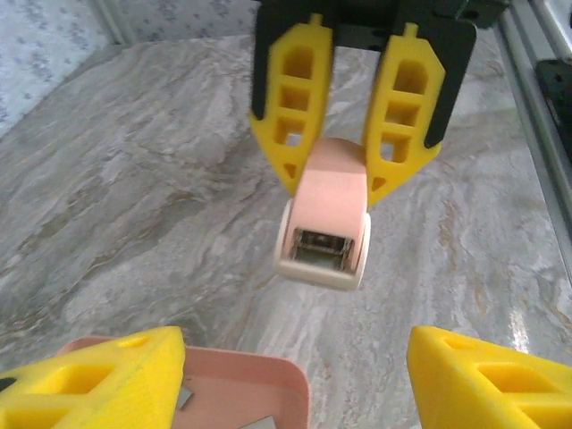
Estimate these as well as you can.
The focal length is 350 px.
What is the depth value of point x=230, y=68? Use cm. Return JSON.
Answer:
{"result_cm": 55.6}
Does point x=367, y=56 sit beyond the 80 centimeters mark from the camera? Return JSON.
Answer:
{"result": false}
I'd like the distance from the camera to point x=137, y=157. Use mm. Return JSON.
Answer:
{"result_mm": 443}
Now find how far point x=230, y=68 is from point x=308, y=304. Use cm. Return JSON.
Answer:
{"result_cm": 42.5}
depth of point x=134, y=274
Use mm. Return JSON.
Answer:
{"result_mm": 327}
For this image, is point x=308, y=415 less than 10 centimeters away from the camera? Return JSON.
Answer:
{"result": false}
